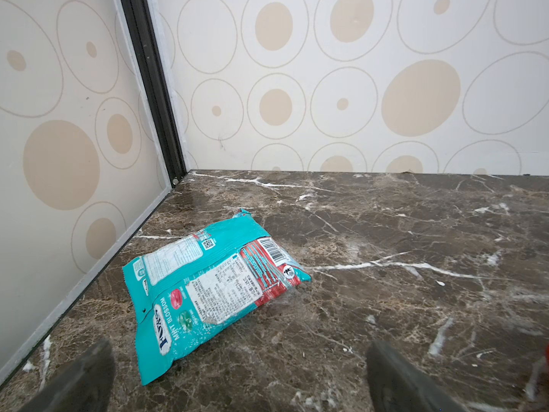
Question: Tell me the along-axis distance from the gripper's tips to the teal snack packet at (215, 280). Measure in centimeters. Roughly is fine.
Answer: Around 13 centimeters to go.

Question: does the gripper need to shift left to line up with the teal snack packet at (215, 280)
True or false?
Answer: true

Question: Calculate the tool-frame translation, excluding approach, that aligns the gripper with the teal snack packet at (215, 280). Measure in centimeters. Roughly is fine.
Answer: Move 2 centimeters to the left and 8 centimeters down.

